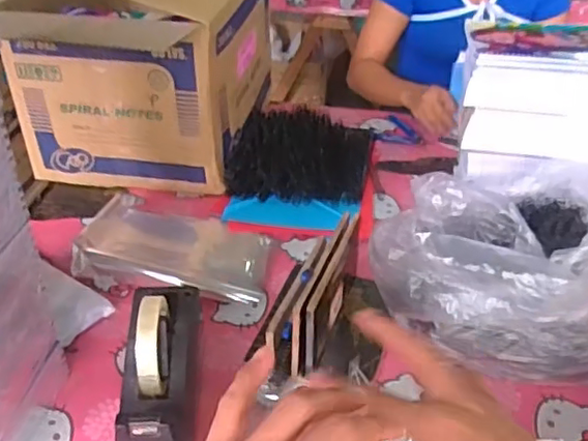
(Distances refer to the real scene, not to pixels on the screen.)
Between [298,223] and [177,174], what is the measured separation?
220mm

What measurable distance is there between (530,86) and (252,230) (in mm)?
464

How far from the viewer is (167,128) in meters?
1.032

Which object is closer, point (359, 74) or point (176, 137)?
point (176, 137)

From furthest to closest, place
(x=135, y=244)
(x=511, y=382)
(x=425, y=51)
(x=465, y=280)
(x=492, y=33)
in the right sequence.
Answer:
(x=425, y=51), (x=135, y=244), (x=492, y=33), (x=511, y=382), (x=465, y=280)

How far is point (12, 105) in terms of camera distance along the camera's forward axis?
1079 mm

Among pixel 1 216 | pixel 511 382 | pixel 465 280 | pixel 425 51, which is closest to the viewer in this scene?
pixel 1 216

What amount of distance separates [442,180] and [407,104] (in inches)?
24.66

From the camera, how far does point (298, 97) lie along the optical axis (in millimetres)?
2627

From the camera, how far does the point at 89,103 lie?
1042mm

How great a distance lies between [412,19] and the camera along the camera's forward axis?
144.4 cm

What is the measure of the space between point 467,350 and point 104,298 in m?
0.474

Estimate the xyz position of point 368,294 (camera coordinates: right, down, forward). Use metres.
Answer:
(0.103, 0.103, 0.899)

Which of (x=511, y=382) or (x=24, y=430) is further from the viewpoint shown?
(x=511, y=382)

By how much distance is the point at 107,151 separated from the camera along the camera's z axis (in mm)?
1093

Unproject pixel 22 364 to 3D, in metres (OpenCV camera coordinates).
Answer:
(-0.283, 0.150, 0.675)

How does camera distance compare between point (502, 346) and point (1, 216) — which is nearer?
point (1, 216)

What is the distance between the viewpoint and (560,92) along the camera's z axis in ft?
2.715

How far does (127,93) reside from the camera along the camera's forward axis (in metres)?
1.012

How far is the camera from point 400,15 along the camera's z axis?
1.443 metres

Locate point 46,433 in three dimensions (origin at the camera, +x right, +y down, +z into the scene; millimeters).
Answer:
(-272, 233, 710)

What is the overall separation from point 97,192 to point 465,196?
66.9cm

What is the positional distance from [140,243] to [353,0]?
1.469 m
